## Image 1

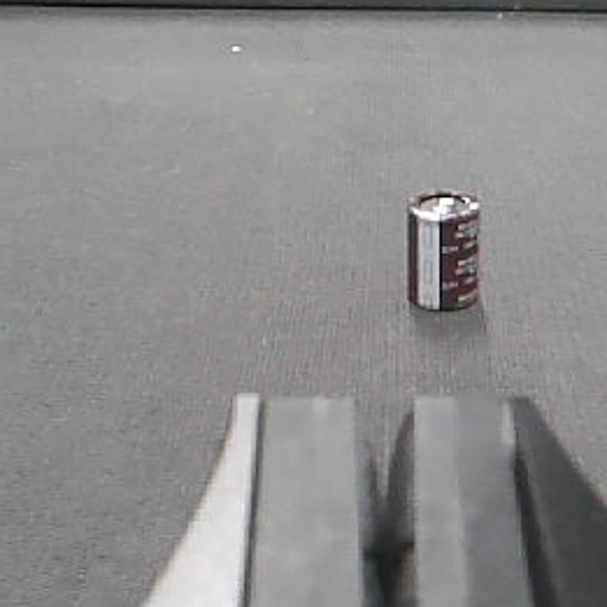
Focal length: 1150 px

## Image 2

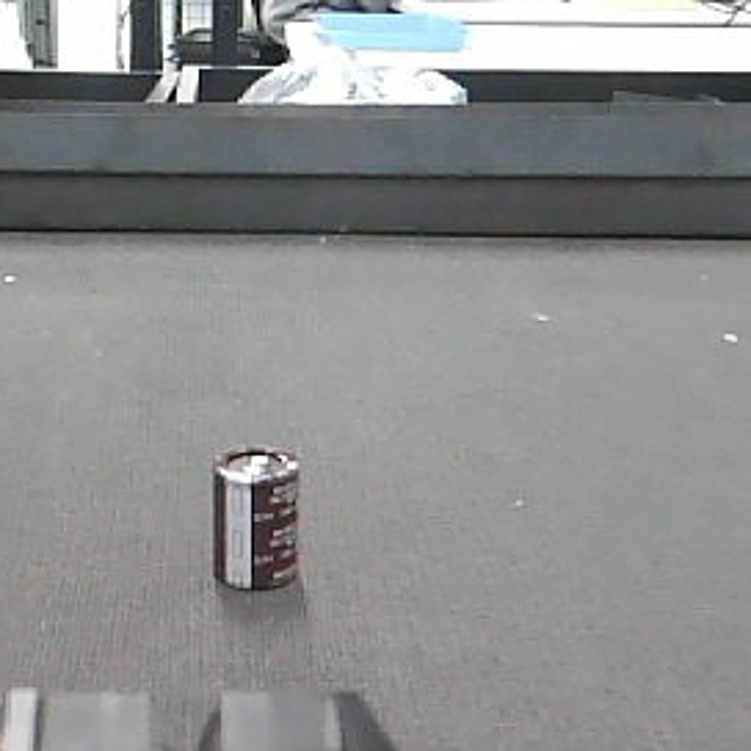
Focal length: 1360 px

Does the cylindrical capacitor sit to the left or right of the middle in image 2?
left

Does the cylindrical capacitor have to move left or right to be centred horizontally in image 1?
left

